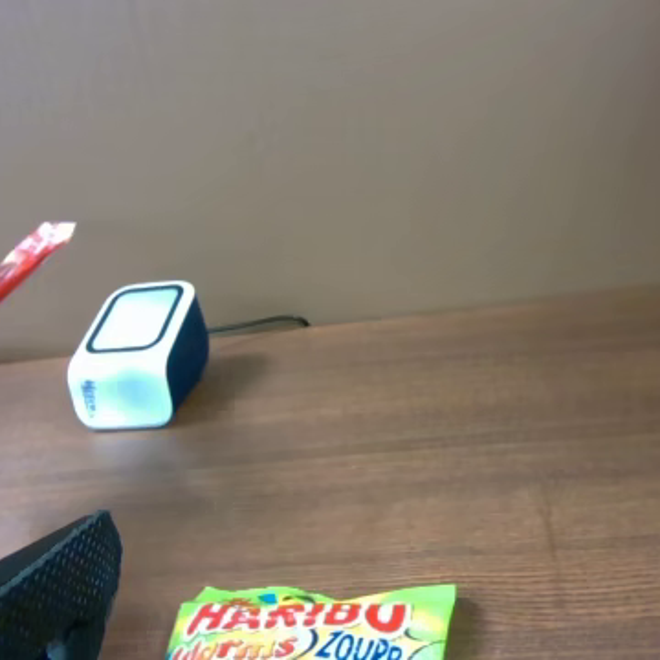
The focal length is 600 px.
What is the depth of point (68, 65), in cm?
53.0
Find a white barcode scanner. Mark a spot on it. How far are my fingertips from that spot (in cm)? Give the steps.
Where the fingertips would meet: at (404, 546), depth ~ 9.5 cm
White barcode scanner: at (140, 358), depth ~ 48.1 cm
Ahead = object depth - fingertip depth = 48.1 - 9.5 = 38.6 cm
Right of the fingertips ~ -21.5 cm
Down from the fingertips ~ -1.0 cm
Distance = sqrt(ahead**2 + right**2 + down**2) = sqrt(38.6**2 + (-21.5)**2 + (-1.0)**2) = 44.2 cm
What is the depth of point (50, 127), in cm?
55.5
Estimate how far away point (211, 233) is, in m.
0.599
